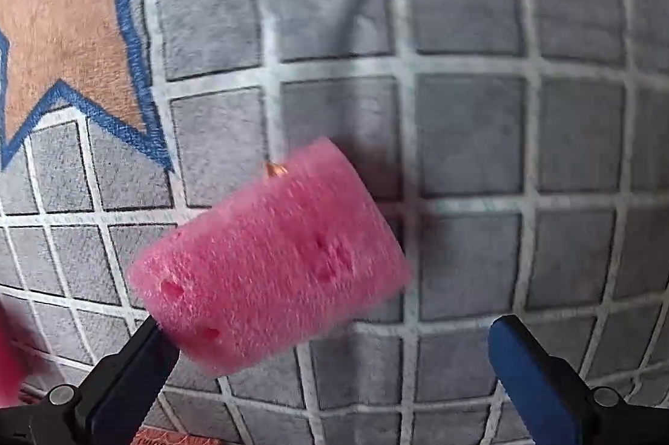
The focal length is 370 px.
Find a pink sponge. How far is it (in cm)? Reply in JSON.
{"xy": [299, 250], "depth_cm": 9.5}
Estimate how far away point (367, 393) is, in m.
0.138
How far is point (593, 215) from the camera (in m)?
0.101
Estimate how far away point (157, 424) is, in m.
0.170
